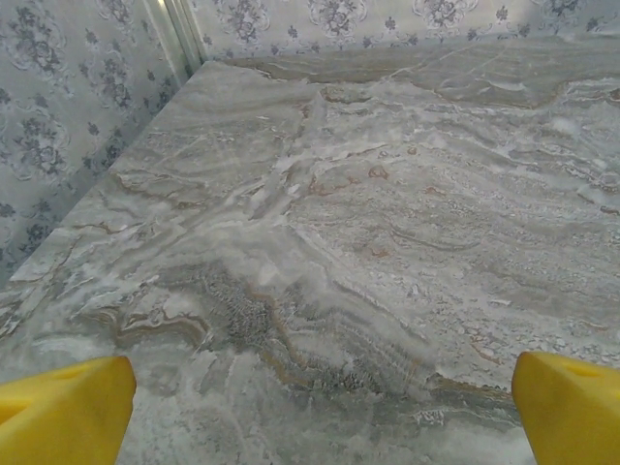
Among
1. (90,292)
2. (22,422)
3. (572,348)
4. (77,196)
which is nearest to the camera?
(22,422)

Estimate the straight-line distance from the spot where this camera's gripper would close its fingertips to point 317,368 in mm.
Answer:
89

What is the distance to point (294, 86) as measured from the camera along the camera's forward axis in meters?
0.387

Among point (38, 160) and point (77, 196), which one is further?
point (77, 196)

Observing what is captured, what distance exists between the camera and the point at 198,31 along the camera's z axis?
18.90 inches

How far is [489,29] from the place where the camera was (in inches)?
16.10

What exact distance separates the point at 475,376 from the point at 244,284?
12.8cm

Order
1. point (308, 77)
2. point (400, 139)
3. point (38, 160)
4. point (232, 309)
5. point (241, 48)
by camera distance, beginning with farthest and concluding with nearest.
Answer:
point (241, 48) > point (308, 77) > point (38, 160) > point (400, 139) > point (232, 309)

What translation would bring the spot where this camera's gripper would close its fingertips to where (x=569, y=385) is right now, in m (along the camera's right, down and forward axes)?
(0.048, -0.005, -0.019)

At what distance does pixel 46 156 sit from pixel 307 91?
0.241 m

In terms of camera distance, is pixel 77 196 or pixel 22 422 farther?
pixel 77 196

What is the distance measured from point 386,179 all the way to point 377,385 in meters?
0.143

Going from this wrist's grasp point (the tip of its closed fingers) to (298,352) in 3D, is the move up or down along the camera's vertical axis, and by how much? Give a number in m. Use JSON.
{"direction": "down", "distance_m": 0.023}

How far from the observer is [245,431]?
16.3cm

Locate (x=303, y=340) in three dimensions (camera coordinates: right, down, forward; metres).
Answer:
(-0.005, 0.053, 0.189)

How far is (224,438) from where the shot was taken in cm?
16.2

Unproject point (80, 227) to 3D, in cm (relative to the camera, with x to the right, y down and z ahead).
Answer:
(-17.4, -0.4, 28.1)

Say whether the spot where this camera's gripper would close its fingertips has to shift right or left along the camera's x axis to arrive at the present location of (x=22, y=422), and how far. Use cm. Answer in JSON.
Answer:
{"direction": "left", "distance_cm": 5.0}

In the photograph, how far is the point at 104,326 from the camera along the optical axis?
0.700 feet

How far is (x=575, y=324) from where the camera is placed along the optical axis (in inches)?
6.79

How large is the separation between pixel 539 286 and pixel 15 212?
37.1cm

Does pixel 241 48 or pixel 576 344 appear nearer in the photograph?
pixel 576 344

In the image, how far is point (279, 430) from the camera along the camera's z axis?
0.529 ft

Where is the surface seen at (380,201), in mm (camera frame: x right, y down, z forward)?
(43, -20, 249)

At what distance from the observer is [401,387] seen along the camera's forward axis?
165 millimetres

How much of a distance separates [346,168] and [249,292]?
0.394 feet

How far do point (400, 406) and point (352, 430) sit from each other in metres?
0.023
